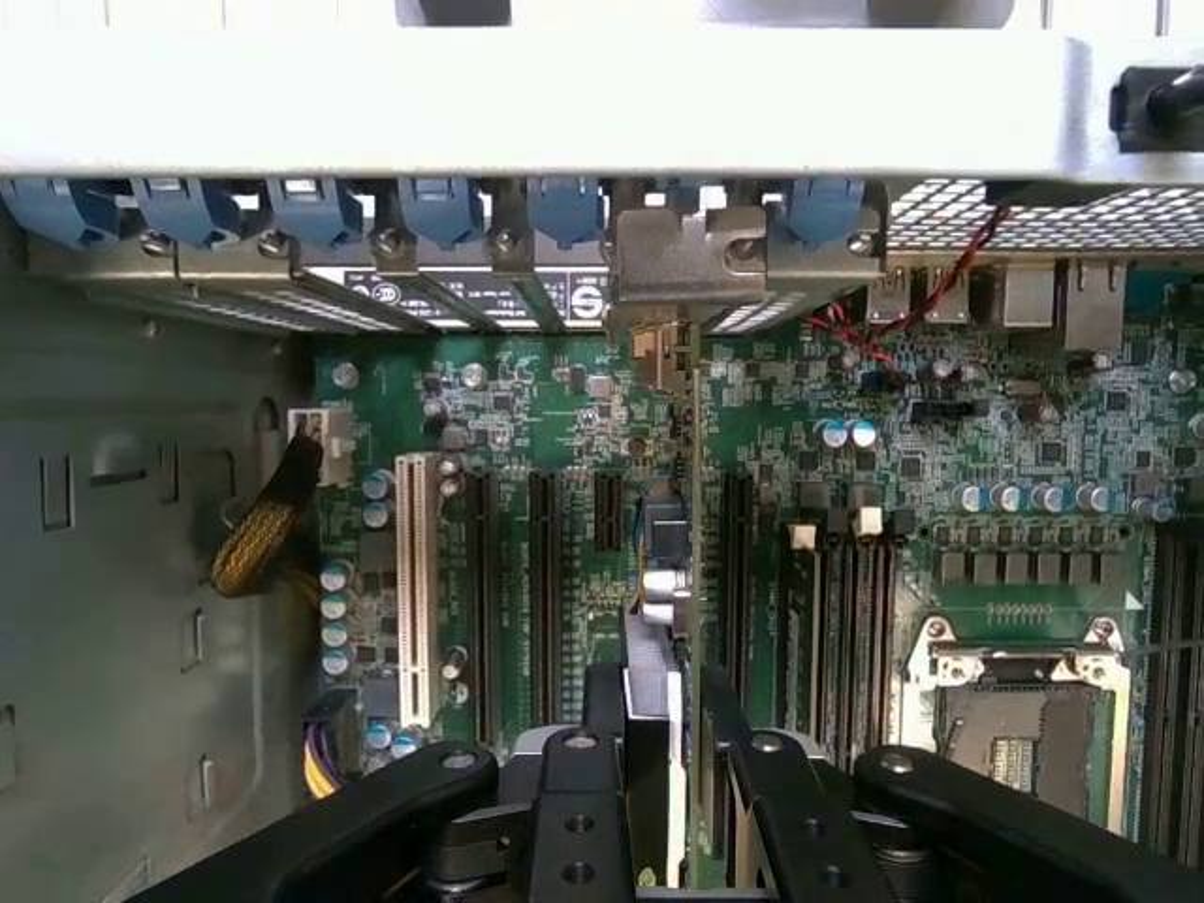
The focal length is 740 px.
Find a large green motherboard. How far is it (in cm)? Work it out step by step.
Position in the image: (1022, 469)
Opposite edges: (348, 587), (1153, 567)
Size in the image = √((1153 − 348)² + (587 − 567)²) = 805 px
Actual size ≈ 26.5 cm
Depth = focal length × actual size ÷ size in the image = 740 × 26.5 ÷ 805 = 24.4 cm
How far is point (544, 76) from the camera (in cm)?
8.4
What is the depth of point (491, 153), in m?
0.085
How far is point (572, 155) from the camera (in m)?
0.085
